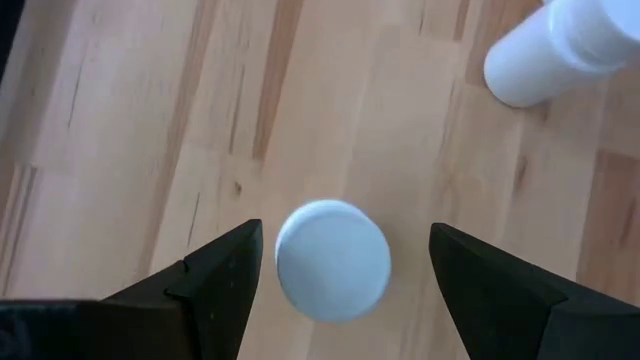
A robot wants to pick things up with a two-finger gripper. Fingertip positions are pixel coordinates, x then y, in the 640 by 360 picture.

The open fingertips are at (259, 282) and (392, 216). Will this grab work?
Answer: Yes

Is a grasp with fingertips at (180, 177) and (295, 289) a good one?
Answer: No

